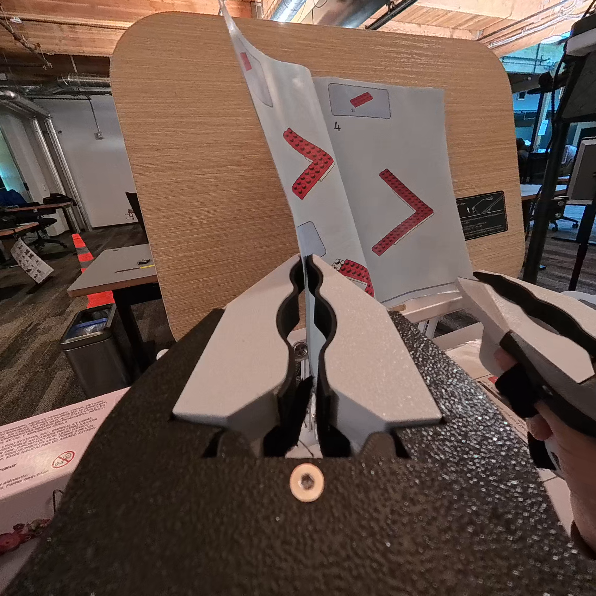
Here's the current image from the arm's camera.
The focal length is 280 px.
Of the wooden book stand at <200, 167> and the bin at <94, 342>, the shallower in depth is the wooden book stand.
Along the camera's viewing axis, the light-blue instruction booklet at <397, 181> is 222 millimetres out.
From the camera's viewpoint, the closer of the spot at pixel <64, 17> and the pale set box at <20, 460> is the pale set box at <20, 460>.
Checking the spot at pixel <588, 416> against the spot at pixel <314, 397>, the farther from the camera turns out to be the spot at pixel <314, 397>.
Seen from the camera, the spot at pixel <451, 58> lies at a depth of 236 millimetres.
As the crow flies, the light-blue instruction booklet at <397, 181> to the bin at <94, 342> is 1703 millimetres.
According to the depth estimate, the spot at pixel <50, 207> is 4254 millimetres from the camera.
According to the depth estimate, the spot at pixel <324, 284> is 109 millimetres from the camera.
